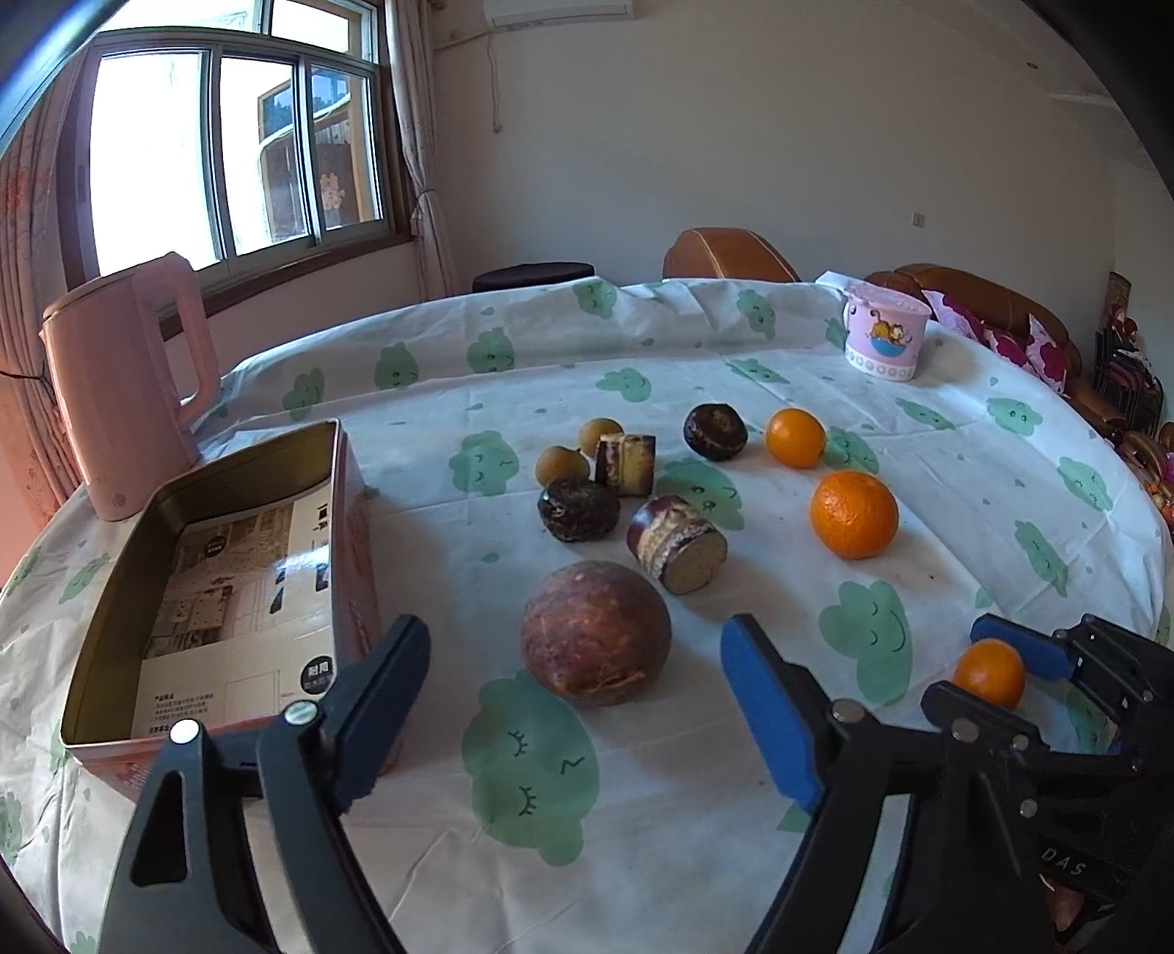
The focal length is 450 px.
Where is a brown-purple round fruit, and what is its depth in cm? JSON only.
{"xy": [596, 630], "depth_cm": 12.3}
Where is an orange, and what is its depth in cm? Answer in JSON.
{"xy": [853, 508], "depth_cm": 17.4}
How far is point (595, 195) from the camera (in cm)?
201.9
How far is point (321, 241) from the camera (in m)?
1.373
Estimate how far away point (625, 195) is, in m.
2.007
